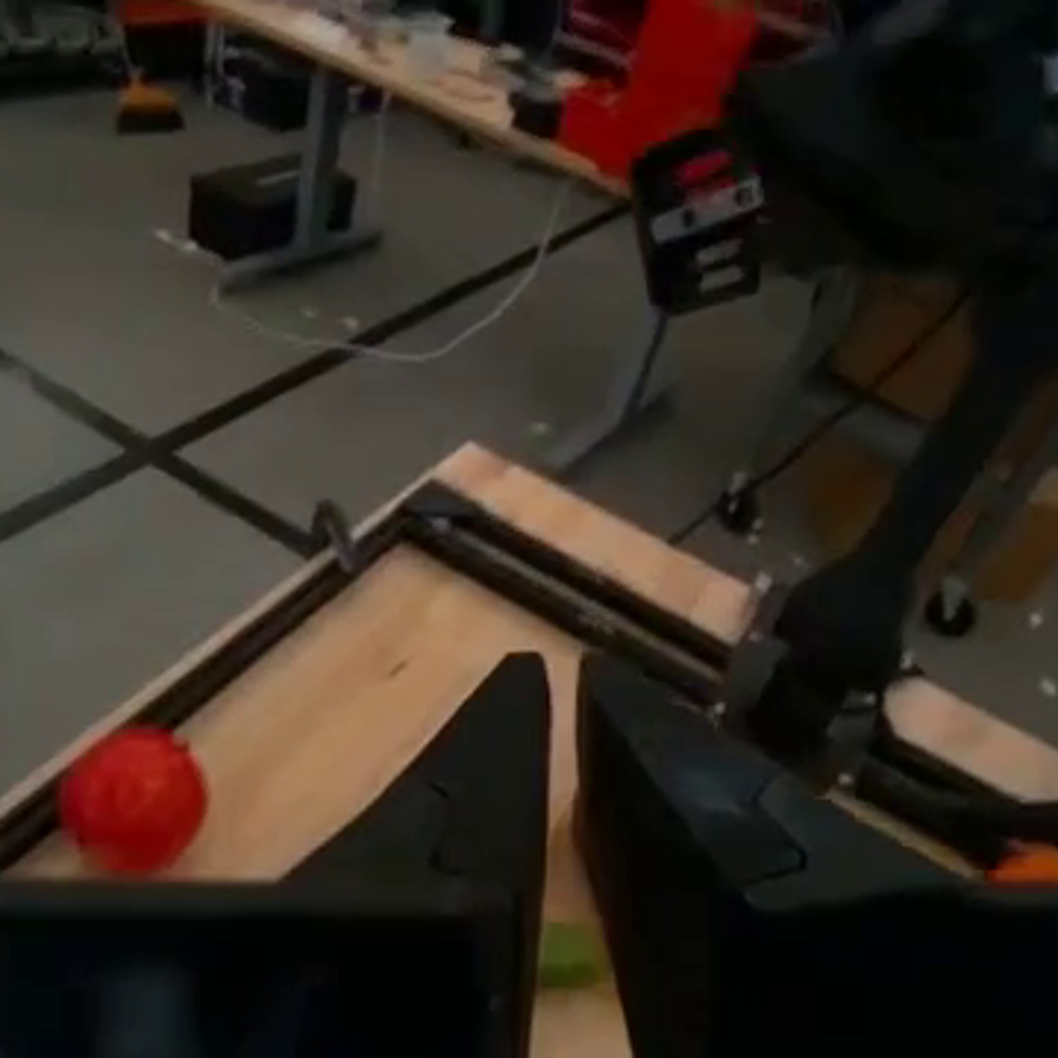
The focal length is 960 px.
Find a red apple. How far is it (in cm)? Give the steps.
Position in the image: (130, 794)
Opposite edges: (91, 747), (179, 853)
Apparent size = sqrt((179 - 91)**2 + (853 - 747)**2) = 138 px
Physical size ~ 7.8 cm
Depth = focal length * physical size / apparent size = 960 * 7.8 / 138 = 54.3 cm
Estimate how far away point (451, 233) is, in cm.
369.5
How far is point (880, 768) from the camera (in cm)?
75.0
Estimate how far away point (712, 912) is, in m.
0.07
